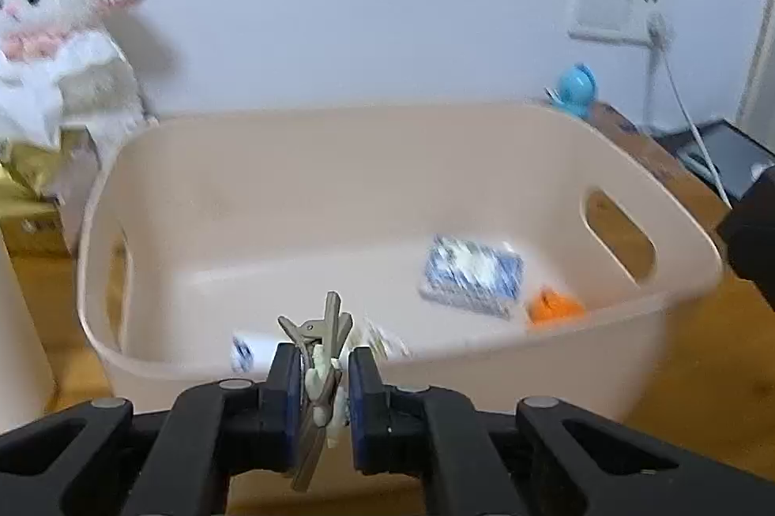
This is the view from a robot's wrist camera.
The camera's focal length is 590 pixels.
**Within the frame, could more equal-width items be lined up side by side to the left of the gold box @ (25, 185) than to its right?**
no

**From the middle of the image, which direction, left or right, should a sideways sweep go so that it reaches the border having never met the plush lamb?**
right

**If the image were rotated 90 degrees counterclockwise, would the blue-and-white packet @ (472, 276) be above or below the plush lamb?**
above

